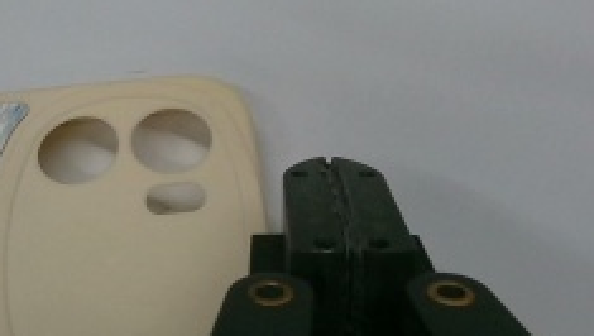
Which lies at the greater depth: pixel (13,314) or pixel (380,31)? Pixel (380,31)
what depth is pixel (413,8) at Around 16.5 cm
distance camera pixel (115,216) Around 12.5 cm
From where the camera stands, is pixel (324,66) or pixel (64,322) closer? Pixel (64,322)
